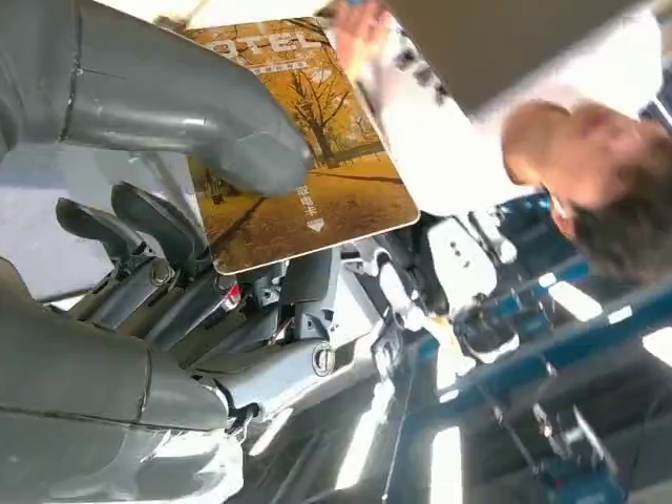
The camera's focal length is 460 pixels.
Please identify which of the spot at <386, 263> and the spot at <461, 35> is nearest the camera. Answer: the spot at <461, 35>
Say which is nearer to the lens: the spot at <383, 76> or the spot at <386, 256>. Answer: the spot at <383, 76>
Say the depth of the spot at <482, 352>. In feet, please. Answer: roughly 6.7 feet
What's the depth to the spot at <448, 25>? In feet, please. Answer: roughly 0.9 feet
